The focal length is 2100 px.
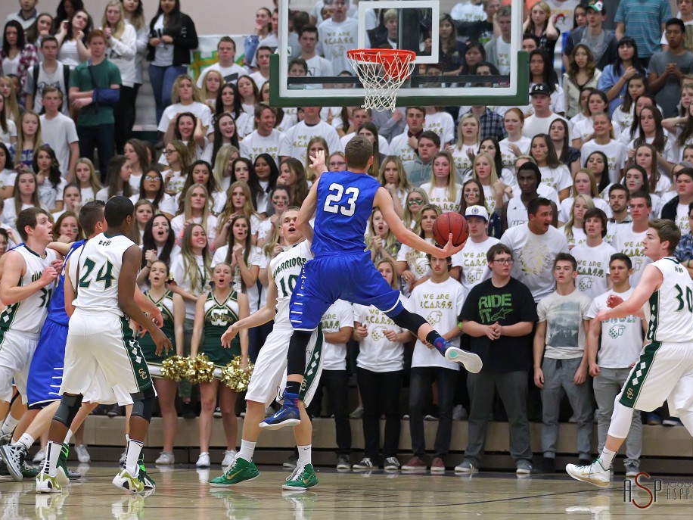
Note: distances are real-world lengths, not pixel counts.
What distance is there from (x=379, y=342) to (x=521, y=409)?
182 centimetres

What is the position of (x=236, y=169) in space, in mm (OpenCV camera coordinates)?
(-1390, -1137, 26581)

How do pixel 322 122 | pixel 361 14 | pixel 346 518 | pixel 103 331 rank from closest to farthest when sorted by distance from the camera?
1. pixel 346 518
2. pixel 103 331
3. pixel 361 14
4. pixel 322 122

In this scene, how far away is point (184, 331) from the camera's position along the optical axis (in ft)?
79.2

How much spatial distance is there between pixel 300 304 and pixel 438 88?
209 inches

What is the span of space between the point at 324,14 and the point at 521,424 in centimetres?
479

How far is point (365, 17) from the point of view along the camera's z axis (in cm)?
2183

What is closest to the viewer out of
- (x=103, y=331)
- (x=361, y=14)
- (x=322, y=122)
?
(x=103, y=331)

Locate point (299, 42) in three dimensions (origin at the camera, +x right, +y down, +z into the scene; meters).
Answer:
(-0.49, -2.27, 22.00)

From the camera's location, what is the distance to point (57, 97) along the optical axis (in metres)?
30.6

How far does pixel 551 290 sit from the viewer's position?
75.6 ft

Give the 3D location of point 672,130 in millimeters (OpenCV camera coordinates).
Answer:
(4123, -1638, 26633)

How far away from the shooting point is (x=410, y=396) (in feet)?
73.3

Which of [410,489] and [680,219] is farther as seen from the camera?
[680,219]

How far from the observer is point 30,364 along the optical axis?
1935cm

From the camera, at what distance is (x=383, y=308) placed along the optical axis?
1623 centimetres

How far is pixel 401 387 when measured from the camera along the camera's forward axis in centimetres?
2309

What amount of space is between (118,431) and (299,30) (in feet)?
17.8

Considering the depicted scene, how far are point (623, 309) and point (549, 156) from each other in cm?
883

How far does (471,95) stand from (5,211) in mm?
8628

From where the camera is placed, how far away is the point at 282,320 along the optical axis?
18189mm

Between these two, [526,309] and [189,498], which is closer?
[189,498]

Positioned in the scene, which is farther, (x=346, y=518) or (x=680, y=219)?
(x=680, y=219)
